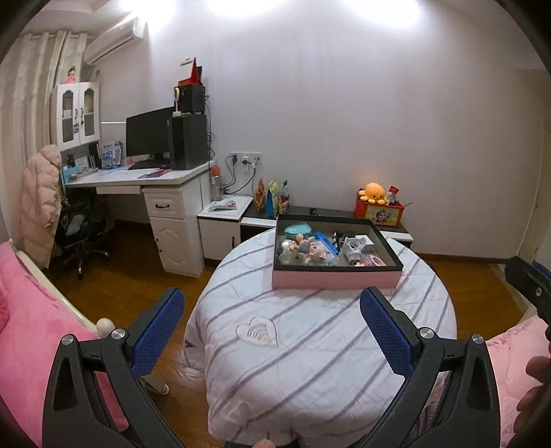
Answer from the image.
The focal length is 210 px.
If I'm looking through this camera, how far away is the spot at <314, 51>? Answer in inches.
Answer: Approx. 42.5 in
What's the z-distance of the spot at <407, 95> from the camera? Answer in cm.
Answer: Approx. 108.2 cm
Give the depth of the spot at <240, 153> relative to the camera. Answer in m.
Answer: Approx. 1.504 m
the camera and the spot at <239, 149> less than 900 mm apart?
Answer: No
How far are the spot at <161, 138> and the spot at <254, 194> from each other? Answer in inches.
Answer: Approx. 33.8 in
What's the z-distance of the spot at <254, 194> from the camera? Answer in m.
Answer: Approx. 1.623 m
